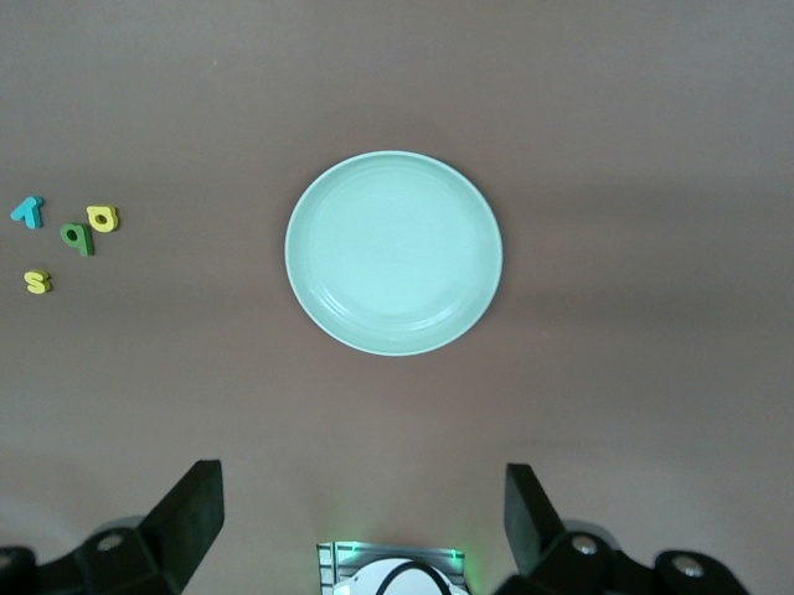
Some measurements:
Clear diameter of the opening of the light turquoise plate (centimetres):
18.8
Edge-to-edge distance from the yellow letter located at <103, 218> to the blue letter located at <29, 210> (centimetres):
4.4
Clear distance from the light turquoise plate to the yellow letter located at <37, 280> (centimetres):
26.1
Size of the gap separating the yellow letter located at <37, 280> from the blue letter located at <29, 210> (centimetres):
4.6
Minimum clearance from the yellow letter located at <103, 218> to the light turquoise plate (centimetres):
17.2
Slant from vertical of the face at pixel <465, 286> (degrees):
68
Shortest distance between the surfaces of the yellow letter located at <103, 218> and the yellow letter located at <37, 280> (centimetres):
8.4
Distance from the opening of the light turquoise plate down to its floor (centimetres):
1.9
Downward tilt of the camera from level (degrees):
65
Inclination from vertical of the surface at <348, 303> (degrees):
82
